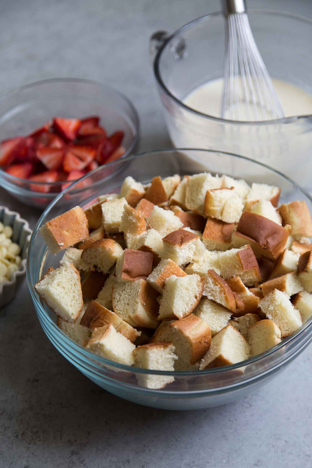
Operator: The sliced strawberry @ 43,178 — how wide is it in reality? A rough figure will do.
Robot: 2 cm.
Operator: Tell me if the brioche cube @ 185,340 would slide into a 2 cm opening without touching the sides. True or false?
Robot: False.
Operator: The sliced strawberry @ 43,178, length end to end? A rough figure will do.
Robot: 3 cm.
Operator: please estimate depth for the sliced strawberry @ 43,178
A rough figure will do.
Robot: 69 cm.
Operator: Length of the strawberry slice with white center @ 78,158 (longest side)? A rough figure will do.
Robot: 3 cm.
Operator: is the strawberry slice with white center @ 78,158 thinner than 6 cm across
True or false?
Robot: True.
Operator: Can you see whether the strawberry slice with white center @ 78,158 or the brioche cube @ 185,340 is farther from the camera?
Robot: The strawberry slice with white center.
